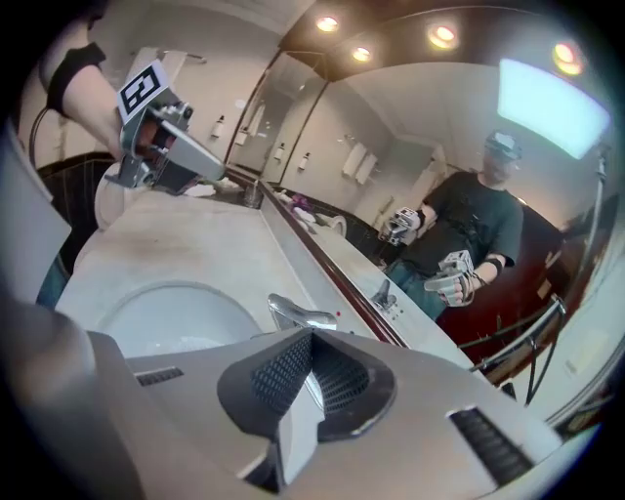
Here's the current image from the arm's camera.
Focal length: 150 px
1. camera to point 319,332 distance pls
About 0.100 meters.
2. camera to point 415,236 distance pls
About 0.716 meters.
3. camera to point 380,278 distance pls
About 0.754 meters.
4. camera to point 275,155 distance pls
About 1.190 meters.
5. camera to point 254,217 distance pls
About 0.716 meters.
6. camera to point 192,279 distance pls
About 0.281 meters.
